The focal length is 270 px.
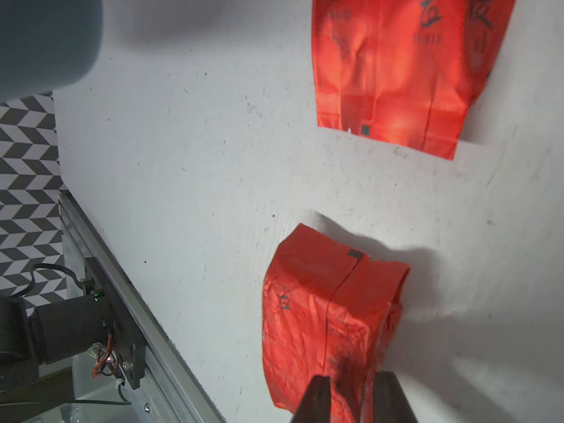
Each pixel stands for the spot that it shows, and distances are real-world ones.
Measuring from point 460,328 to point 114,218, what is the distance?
1.104 feet

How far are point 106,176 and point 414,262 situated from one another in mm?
336

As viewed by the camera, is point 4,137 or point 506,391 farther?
point 4,137

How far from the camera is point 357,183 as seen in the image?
101 millimetres

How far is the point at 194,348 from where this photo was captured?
221 millimetres

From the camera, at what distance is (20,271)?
21.78 inches

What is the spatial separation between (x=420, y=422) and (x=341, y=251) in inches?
2.56

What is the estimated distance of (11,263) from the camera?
0.540m

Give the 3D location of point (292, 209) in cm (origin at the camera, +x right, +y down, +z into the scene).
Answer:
(0.6, 0.0, 12.8)

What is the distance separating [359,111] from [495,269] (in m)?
0.061

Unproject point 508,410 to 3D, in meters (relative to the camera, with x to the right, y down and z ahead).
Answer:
(0.068, 0.056, 0.070)

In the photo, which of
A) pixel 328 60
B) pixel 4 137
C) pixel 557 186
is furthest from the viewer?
pixel 4 137

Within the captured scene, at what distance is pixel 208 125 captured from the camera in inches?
6.84

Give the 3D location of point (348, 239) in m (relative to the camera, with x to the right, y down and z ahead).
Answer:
(0.027, 0.011, 0.106)

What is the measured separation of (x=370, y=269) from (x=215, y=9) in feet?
0.487

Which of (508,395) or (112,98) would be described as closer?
(508,395)

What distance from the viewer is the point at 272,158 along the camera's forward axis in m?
0.135

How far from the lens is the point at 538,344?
0.064m

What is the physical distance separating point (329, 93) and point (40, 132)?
57.2 cm

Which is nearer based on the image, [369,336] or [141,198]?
[369,336]

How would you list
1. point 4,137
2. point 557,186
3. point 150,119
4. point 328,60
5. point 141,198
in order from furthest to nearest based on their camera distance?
point 4,137, point 141,198, point 150,119, point 328,60, point 557,186

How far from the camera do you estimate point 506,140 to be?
0.066m

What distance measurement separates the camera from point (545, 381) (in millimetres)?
63
